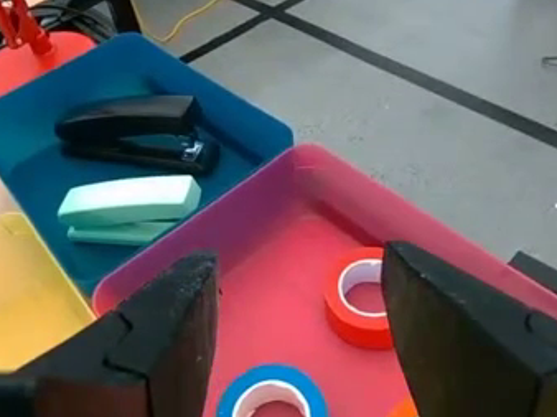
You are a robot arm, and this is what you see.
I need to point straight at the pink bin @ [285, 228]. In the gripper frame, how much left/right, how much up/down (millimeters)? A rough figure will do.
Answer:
You'd move 18 mm right and 127 mm down.
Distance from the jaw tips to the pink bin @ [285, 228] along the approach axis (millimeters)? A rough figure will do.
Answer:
Looks like 272 mm.
